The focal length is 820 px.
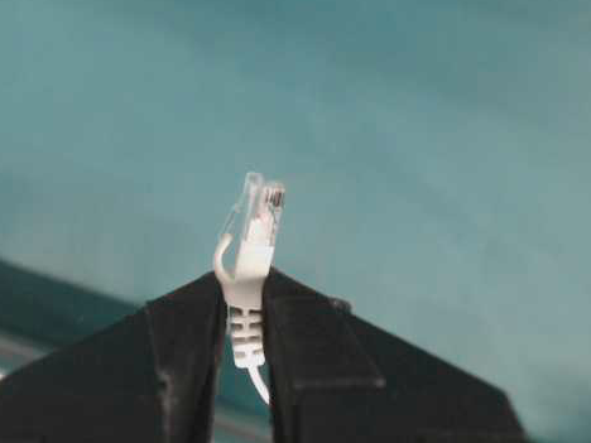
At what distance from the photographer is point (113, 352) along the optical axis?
9.6 centimetres

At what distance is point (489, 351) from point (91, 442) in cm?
17.6

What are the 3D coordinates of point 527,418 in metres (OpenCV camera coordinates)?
(0.066, 0.056, 0.235)

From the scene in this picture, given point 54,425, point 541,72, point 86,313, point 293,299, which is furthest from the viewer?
point 86,313

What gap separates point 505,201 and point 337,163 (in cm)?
4.7

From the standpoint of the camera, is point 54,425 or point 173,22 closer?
point 54,425

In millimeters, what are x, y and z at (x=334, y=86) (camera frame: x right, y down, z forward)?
(11, -37, 230)

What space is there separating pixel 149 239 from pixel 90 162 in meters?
0.029

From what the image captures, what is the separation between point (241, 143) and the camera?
9.26 inches

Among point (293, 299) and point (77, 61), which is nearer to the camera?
point (293, 299)

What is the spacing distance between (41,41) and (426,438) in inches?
7.72

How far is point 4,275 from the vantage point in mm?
250

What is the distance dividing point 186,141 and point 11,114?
54mm

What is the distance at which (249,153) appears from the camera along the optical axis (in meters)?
0.235

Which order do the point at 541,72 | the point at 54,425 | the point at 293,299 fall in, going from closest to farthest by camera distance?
1. the point at 54,425
2. the point at 293,299
3. the point at 541,72

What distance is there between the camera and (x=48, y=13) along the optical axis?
0.237 meters

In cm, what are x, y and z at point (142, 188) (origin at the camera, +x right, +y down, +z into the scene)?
(-4.5, -1.0, 24.0)

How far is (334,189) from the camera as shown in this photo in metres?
0.234

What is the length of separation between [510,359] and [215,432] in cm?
8.6

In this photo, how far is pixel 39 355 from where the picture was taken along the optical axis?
9.57 inches

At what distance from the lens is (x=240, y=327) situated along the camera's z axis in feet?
0.512

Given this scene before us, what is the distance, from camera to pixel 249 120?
234mm

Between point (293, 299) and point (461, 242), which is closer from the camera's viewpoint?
point (293, 299)
